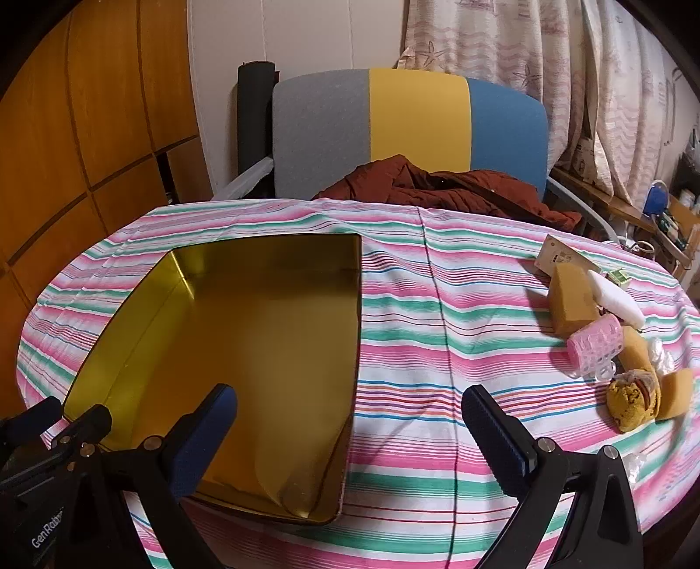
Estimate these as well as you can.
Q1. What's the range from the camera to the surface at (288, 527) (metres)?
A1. 0.132 metres

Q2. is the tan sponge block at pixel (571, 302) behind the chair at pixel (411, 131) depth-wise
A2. no

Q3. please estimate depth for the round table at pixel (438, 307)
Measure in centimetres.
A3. 27.6 centimetres

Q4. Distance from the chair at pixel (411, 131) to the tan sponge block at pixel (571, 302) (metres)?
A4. 0.863 metres

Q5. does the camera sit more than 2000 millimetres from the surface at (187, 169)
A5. no

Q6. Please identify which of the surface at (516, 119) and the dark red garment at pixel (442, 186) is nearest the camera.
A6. the dark red garment at pixel (442, 186)

